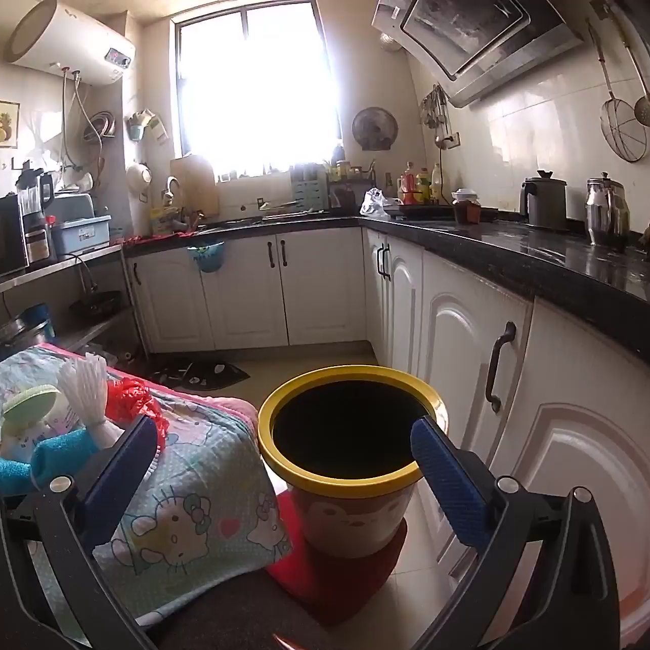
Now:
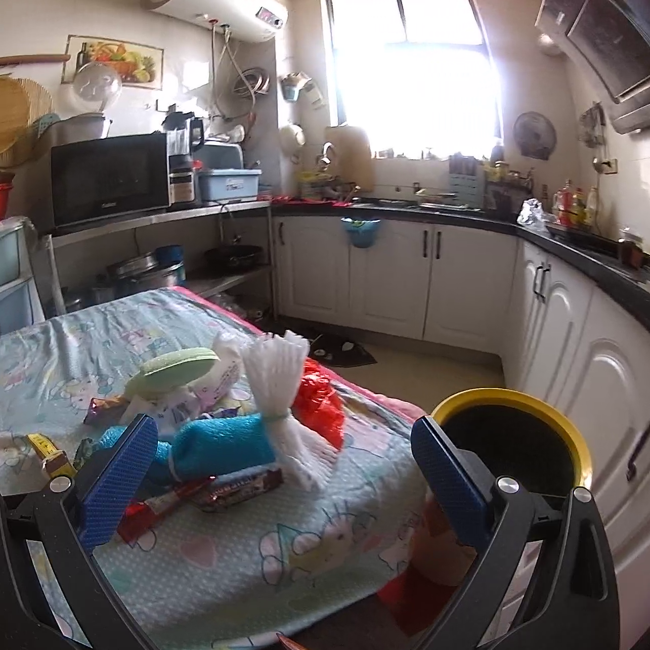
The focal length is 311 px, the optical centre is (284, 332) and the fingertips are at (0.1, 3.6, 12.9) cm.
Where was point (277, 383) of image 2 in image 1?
[86, 395]
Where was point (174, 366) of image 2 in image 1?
[23, 402]
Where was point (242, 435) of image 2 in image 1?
[74, 443]
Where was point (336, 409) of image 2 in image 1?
[153, 413]
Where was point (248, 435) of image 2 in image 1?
[78, 442]
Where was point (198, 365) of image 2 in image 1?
[43, 399]
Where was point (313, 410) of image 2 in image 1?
[133, 417]
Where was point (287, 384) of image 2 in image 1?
[94, 394]
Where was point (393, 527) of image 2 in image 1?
[246, 509]
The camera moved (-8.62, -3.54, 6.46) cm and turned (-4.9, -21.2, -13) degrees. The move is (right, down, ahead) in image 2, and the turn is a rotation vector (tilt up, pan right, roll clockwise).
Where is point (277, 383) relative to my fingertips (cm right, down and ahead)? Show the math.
Same point in image 1: (86, 395)
Lens distortion: too large to triangulate
Depth by eye ~ 23.3 cm
Right of the camera = (x - centre x) * depth / focal length = (277 - 284) * 23.3 / 311 = -0.5 cm
Down from the camera = (y - centre y) * depth / focal length = (383 - 332) * 23.3 / 311 = 3.8 cm
From the fingertips = (right, down, depth) - fingertips = (-0.5, 3.8, 23.3) - (0.1, 3.6, 12.9) = (-0.6, 0.2, 10.4) cm
Between the fingers? no
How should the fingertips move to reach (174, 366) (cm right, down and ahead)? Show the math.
Same point in image 1: (23, 402)
Lens distortion: large, but it mostly cancels out here
Corrected for the turn = (23, 402) rotated by (4.9, 21.2, 13) degrees = (175, 327)
Parallax in y = 327 - 366 = -39 px
Pixels from centre = 327 - 332 = -5 px
Depth = (focal length * move down - pixels from centre * move ahead) / parallax = (311 * (-3.54) - (-5) * 6.46) / (-39) = (-1100.94 - (-32.3)) / (-39) = -1068.64 / (-39) = 27.4 cm
Right of the camera ~ -10.2 cm
Down from the camera ~ 3.2 cm
From the fingertips = (right, down, depth) - fingertips = (-10.2, 3.2, 27.4) - (0.1, 3.6, 12.9) = (-10.3, -0.4, 14.5) cm
Between the fingers? no
